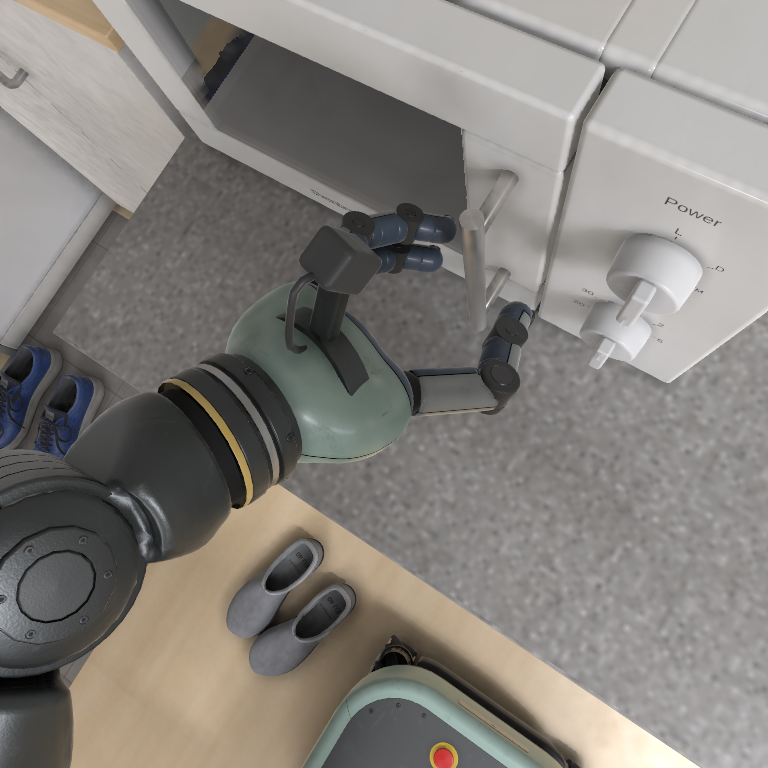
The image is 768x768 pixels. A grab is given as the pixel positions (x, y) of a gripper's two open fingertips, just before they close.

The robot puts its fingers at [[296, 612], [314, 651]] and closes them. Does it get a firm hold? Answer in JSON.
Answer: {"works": true}

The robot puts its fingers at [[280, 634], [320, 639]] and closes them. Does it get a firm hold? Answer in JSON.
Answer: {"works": false, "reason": "slips"}

